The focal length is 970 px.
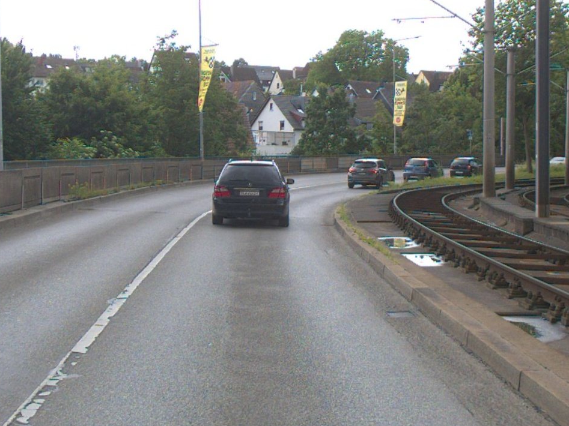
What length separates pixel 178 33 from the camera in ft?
210

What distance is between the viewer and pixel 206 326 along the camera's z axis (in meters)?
9.07

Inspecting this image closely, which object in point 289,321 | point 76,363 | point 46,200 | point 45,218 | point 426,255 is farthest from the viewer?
point 46,200

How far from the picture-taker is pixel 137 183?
38023 mm

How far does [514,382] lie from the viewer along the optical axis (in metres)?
6.79

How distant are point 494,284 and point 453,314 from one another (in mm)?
2268

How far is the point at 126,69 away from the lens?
61472mm

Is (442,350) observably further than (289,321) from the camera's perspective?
No

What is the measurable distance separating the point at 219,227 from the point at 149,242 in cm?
462

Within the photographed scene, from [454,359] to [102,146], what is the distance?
46873 millimetres

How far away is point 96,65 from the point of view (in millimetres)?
56979

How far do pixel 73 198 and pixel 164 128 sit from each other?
113ft

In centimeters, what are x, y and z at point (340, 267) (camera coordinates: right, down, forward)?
(82, 77, 1436)

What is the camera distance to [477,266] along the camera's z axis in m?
12.6

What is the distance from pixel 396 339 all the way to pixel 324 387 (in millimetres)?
1926

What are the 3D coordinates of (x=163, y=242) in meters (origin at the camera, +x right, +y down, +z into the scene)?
(-2.21, 0.51, 17.64)

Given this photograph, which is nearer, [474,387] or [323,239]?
[474,387]

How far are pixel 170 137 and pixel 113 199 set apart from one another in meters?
30.7

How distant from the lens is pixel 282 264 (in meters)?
14.4

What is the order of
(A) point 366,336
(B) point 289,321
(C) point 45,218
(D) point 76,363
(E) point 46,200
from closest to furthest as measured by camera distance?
(D) point 76,363, (A) point 366,336, (B) point 289,321, (C) point 45,218, (E) point 46,200

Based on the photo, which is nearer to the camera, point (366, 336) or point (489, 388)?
point (489, 388)

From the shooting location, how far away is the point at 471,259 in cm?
1306

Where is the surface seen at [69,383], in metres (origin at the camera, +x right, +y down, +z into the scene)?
(-1.48, 1.12, 6.71)
